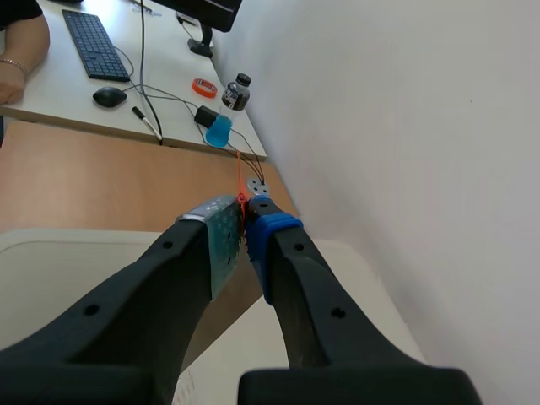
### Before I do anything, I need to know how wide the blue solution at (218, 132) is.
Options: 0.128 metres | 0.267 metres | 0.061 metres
0.061 metres

